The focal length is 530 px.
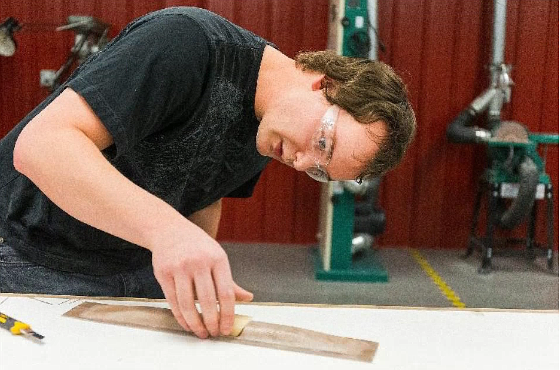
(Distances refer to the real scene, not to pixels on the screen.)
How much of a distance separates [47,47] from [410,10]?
9.05 ft

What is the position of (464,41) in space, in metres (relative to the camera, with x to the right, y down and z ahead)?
(1.41, -1.10, 4.04)

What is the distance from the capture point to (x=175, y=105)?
3.07ft

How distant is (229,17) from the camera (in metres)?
4.00

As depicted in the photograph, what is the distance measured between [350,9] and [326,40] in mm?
757

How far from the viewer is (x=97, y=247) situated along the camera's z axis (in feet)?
3.95

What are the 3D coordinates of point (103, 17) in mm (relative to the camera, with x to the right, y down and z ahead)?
(-1321, -1252, 3965)

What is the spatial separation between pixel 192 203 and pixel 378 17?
10.2ft

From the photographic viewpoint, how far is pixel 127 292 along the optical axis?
4.12ft

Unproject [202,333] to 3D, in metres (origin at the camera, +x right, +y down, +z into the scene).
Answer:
(-0.13, 0.25, 0.89)

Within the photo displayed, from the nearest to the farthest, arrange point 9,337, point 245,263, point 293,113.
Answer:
point 9,337
point 293,113
point 245,263

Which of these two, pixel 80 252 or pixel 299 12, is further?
pixel 299 12

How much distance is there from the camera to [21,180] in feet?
3.72

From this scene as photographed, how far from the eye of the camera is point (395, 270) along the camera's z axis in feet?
11.9

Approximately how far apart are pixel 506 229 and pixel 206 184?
333 centimetres

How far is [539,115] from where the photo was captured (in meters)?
4.14

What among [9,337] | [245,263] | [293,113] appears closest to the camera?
[9,337]

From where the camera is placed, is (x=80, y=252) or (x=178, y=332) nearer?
(x=178, y=332)

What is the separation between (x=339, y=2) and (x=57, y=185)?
2800 millimetres

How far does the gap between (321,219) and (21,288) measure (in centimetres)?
281

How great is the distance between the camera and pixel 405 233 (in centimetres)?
423

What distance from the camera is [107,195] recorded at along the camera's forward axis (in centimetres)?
80

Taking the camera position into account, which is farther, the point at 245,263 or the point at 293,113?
the point at 245,263
